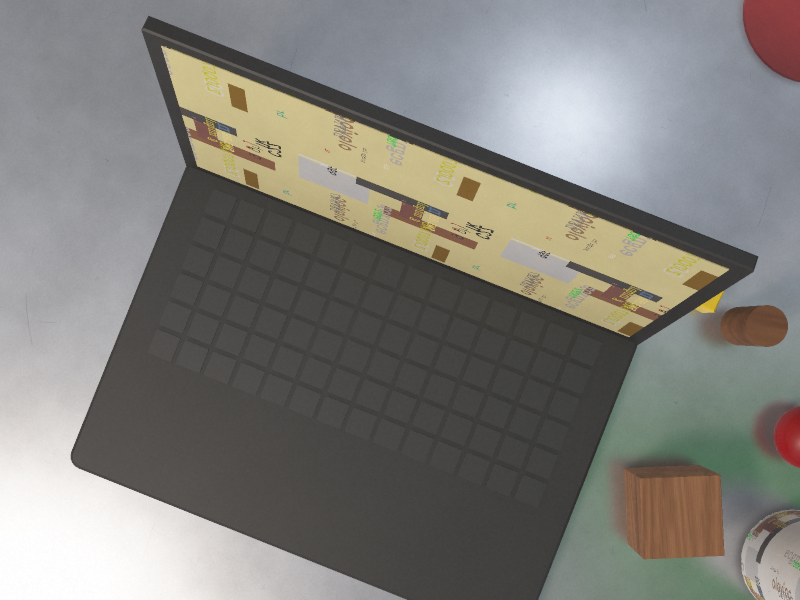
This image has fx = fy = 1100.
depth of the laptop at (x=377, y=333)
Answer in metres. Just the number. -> 0.693
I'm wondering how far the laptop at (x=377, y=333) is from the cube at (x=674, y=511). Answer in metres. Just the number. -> 0.209
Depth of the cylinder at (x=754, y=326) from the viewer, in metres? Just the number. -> 0.653
